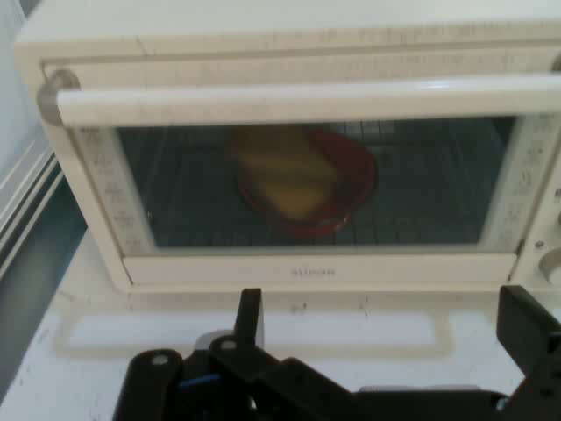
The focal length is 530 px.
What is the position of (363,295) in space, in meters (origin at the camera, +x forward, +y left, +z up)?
(0.565, -0.088, -0.091)

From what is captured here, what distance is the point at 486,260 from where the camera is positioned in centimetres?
50.2

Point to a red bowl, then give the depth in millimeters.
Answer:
[355, 188], 480 millimeters

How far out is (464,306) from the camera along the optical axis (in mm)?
545

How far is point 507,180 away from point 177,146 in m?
0.278

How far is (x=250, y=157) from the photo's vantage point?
463 mm

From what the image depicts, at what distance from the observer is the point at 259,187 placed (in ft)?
1.593

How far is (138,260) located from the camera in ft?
1.768

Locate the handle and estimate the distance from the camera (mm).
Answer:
(307, 100), 346 mm

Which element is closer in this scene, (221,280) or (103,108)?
(103,108)

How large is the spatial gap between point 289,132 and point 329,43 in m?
0.092

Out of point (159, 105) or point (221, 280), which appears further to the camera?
point (221, 280)

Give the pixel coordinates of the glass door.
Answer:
(316, 188)

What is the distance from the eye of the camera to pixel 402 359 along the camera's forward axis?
50.2 cm

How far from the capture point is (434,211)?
480mm

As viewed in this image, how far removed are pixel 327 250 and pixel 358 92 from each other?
20.8cm

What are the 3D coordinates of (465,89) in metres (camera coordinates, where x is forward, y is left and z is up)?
(0.340, -0.117, 0.076)

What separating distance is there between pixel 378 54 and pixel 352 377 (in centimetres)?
28.8

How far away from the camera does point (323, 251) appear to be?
517 millimetres
